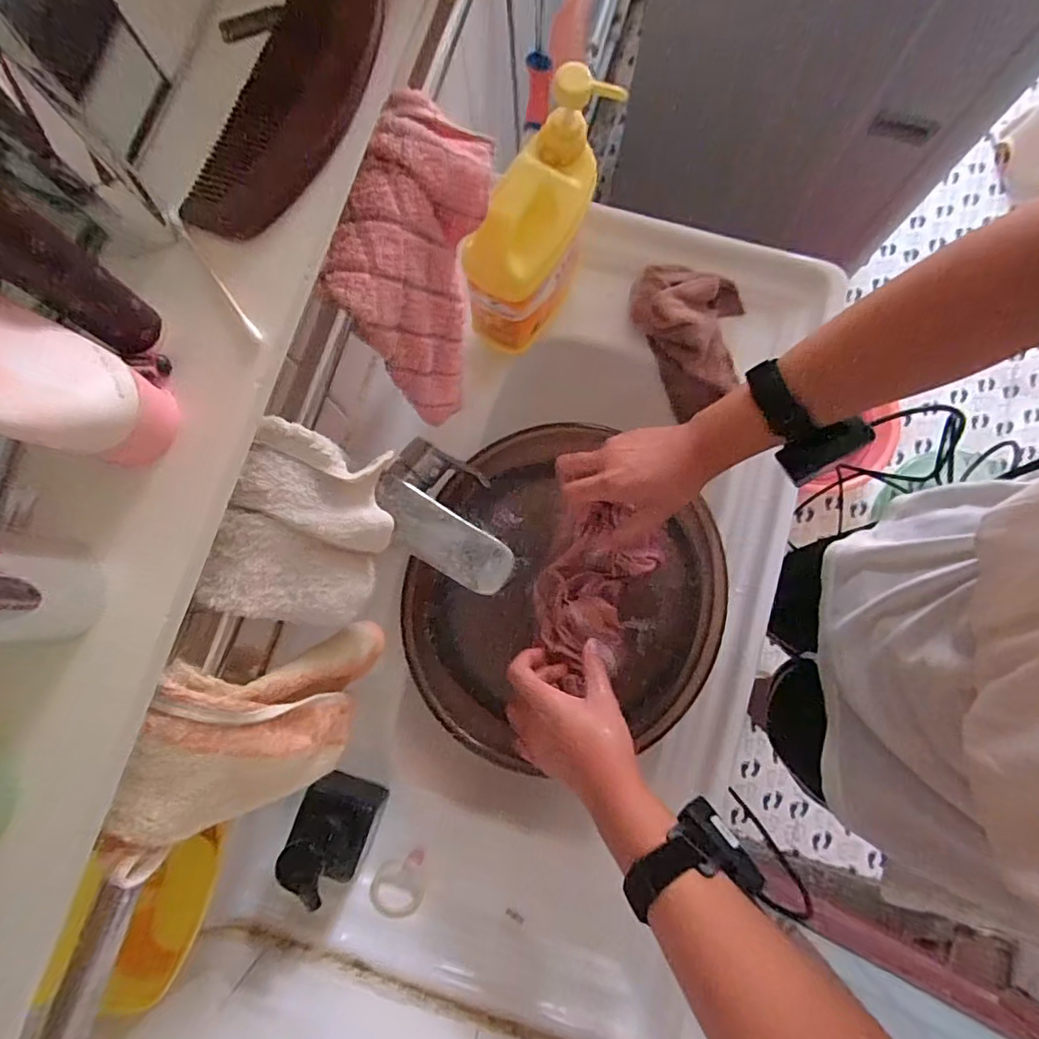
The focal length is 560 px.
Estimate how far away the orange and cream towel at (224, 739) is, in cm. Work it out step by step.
Edge pixels: (112, 801), (384, 642)
Real span ≈ 19.0 cm
Span in pixels = √((384 − 112)² + (801 − 642)²) = 315 px
Depth = focal length × real span ÷ span in pixels = 560 × 19.0 ÷ 315 = 33.8 cm
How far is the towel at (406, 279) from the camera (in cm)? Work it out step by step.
Edge pixels: (433, 105), (393, 383)
Real span ≈ 19.9 cm
Span in pixels = √((433 − 393)² + (383 − 105)²) = 281 px
Depth = focal length × real span ÷ span in pixels = 560 × 19.9 ÷ 281 = 39.7 cm
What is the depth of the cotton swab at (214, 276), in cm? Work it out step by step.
Edge pixels: (171, 217), (261, 342)
Real span ≈ 6.4 cm
Span in pixels = √((261 − 171)² + (342 − 217)²) = 154 px
Depth = focal length × real span ÷ span in pixels = 560 × 6.4 ÷ 154 = 23.3 cm
